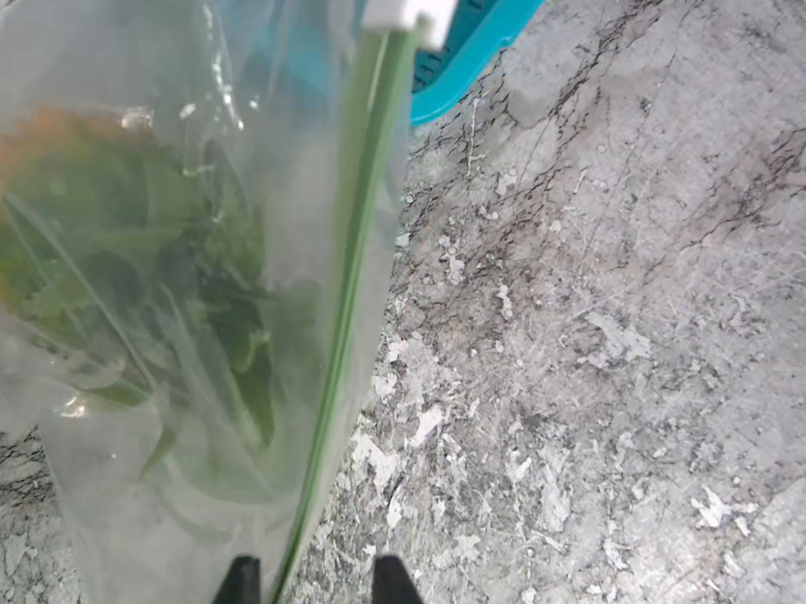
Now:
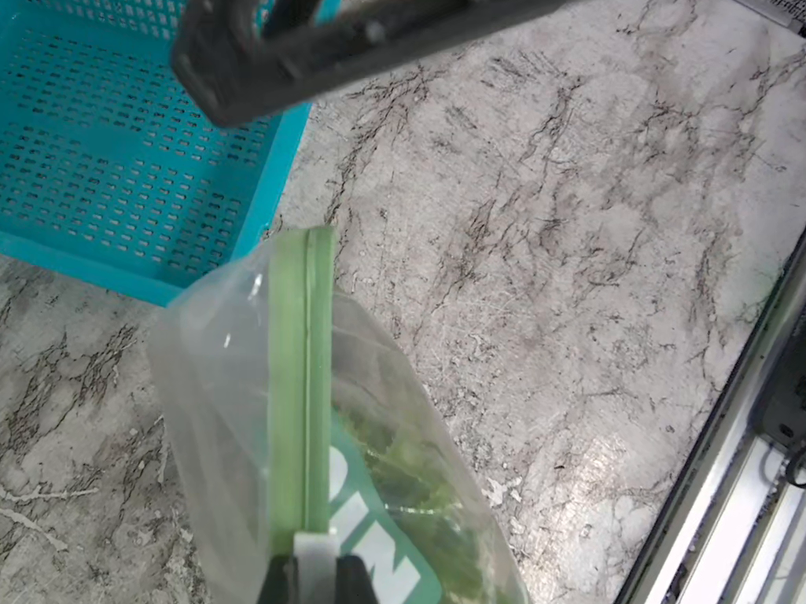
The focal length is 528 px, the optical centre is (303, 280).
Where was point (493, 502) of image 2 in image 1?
[704, 521]
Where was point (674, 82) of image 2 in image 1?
out of view
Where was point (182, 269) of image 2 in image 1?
hidden
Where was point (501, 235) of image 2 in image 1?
out of view
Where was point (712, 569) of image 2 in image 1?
out of view
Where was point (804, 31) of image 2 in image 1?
out of view
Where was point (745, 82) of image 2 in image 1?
out of view
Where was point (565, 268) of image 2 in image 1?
out of view
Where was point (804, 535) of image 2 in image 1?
out of view
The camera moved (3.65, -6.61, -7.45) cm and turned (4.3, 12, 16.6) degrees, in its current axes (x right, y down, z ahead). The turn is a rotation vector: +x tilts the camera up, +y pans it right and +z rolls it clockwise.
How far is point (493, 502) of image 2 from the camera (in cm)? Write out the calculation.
In image 1: (704, 521)
Lens distortion: small, but non-square pixels can throw off triangulation
Depth ≈ 36.8 cm
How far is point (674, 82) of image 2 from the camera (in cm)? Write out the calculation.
In image 1: out of view, so can't triangulate
Depth ≈ 46.3 cm
